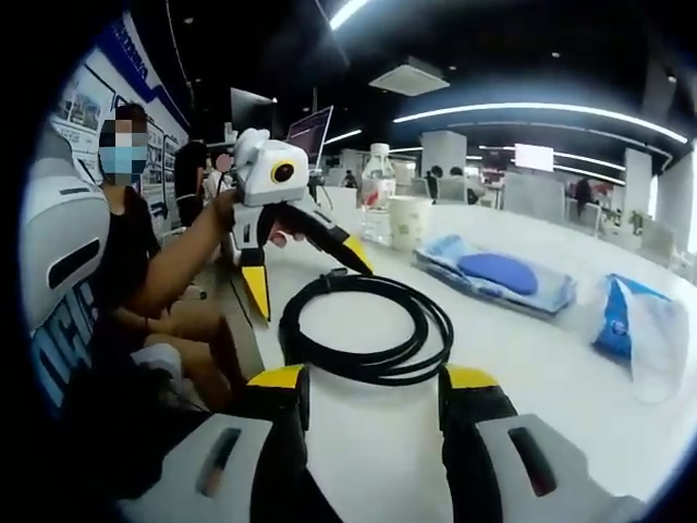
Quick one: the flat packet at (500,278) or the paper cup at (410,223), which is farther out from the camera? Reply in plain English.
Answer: Of the two, the paper cup at (410,223) and the flat packet at (500,278), the farther is the paper cup.
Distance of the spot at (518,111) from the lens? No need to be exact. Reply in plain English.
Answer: The distance from the camera to the spot at (518,111) is 3.12 m.
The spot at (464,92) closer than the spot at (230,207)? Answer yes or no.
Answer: no
